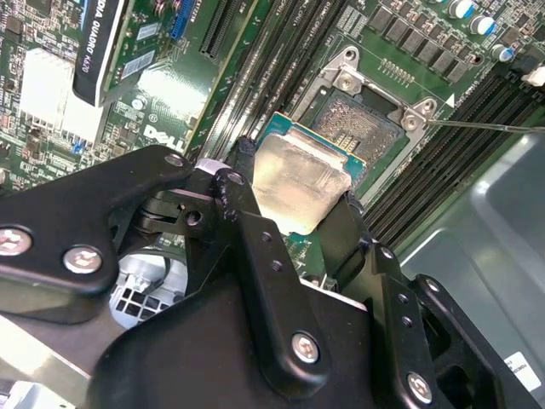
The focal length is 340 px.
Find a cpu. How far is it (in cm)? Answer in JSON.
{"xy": [300, 178], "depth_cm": 14.3}
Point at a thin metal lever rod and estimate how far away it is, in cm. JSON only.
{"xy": [485, 125], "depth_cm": 19.5}
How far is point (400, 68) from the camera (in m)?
0.184
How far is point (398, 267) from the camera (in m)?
0.114
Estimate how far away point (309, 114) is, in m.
0.199
